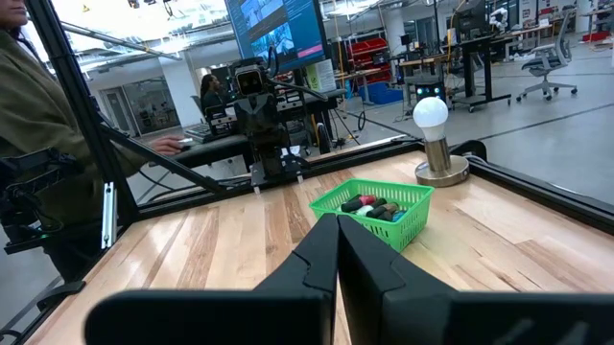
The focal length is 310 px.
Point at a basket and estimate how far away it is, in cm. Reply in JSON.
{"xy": [393, 193], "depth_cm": 50.1}
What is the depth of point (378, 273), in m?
0.07
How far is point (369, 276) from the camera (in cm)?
6.6
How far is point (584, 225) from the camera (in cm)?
38.0
